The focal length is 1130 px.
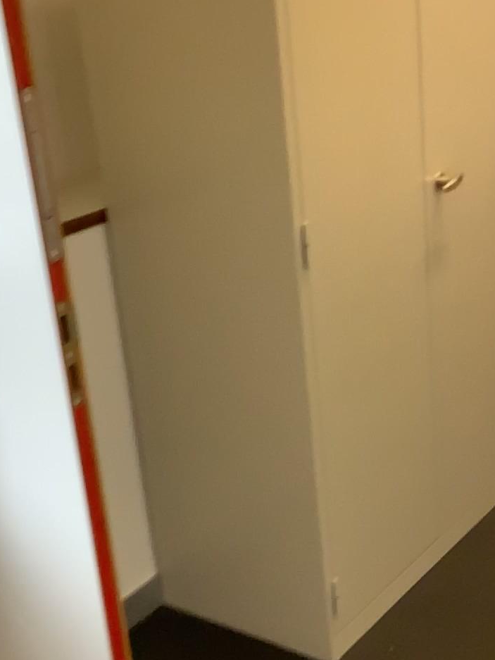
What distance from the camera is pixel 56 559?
1.67 m

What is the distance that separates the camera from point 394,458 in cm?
259

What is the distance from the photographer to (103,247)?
245cm

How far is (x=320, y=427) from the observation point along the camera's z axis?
229 cm

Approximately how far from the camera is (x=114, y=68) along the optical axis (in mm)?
2261

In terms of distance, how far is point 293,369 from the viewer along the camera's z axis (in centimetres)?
226

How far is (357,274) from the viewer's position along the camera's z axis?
235 cm

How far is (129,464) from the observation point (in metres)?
2.60

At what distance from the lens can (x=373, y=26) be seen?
2.27 metres

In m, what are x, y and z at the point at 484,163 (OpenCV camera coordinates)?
(0.58, -0.41, 2.79)

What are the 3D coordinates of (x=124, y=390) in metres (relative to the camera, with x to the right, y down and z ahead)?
(-0.27, 0.14, 2.54)

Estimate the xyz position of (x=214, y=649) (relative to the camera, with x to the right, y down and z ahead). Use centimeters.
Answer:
(-7, 73, 258)
